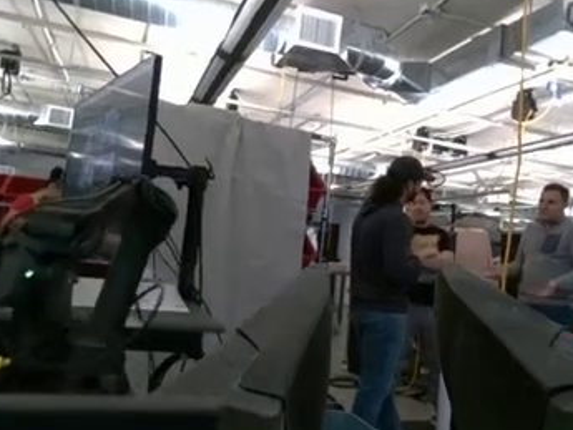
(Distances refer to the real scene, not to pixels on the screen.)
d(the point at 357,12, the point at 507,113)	2.0 meters
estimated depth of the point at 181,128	2.4 meters
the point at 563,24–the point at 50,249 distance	3.7 meters
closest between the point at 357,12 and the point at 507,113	the point at 357,12
